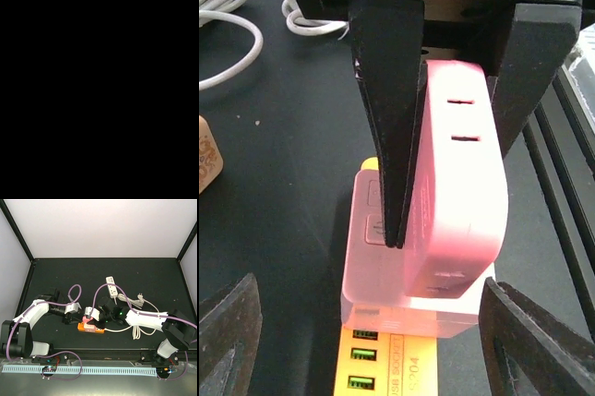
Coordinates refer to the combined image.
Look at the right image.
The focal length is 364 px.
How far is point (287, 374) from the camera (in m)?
0.20
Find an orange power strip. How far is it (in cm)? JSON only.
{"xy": [377, 359], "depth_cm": 17.4}
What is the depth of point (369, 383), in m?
0.17
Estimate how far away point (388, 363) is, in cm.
17.3
